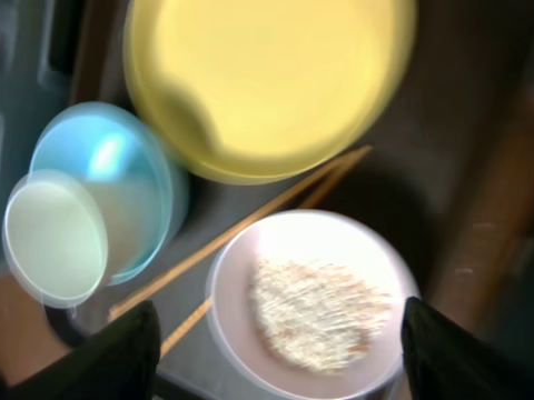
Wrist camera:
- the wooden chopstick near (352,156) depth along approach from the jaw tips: 16 cm
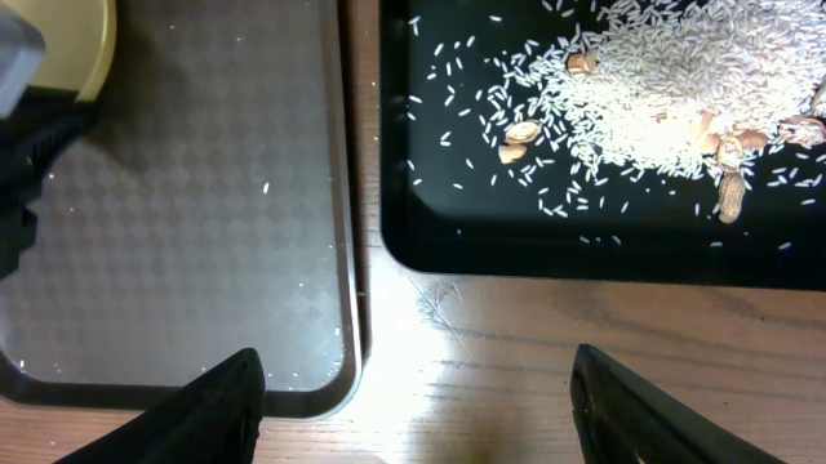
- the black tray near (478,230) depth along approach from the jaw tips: 16 cm
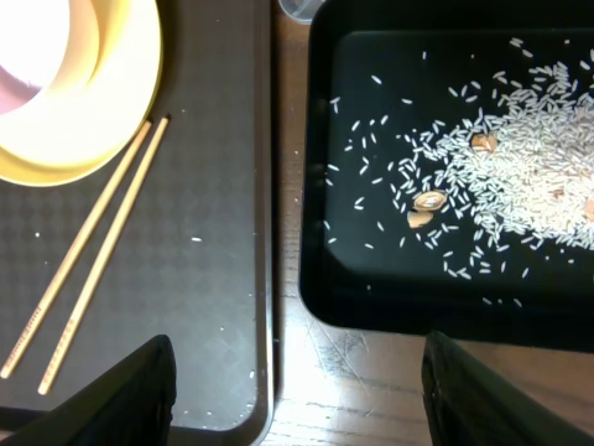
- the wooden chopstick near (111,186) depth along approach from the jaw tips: 20 cm
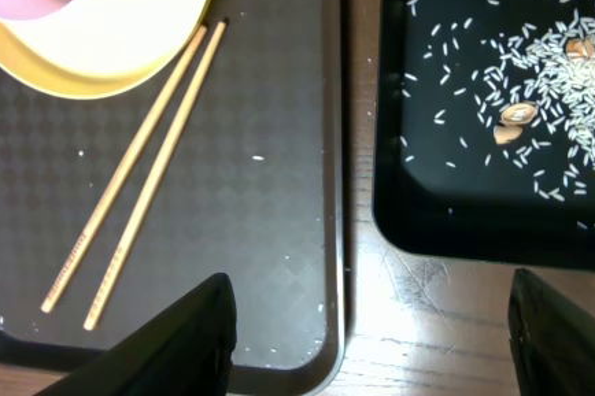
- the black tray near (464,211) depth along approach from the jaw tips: 15 cm
